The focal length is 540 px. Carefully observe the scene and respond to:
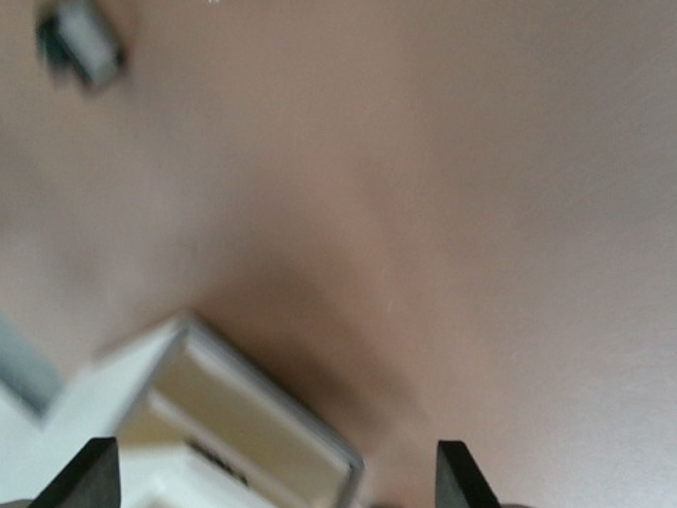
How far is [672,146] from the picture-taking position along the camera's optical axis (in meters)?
0.25

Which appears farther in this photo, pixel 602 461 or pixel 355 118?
pixel 602 461

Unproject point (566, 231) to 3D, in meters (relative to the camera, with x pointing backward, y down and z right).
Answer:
(-0.304, -0.013, 0.126)

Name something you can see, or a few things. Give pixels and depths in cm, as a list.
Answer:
- drawer (210, 426): 52.4 cm

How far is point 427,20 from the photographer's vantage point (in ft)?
0.84

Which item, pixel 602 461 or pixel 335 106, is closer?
pixel 335 106

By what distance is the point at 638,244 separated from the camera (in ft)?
0.96

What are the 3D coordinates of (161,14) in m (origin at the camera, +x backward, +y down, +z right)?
(-0.309, -0.139, -0.103)

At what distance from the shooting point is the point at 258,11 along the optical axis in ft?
0.93

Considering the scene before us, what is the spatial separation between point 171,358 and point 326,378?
0.505ft

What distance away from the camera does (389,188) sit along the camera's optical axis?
1.092 feet

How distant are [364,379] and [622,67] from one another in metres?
0.34

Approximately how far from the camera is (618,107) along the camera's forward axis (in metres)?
0.25

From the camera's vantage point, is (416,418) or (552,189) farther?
(416,418)

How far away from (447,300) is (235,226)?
0.17m

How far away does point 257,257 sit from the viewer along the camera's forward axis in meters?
0.44

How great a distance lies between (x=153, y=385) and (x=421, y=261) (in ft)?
0.97

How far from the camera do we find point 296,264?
422 millimetres
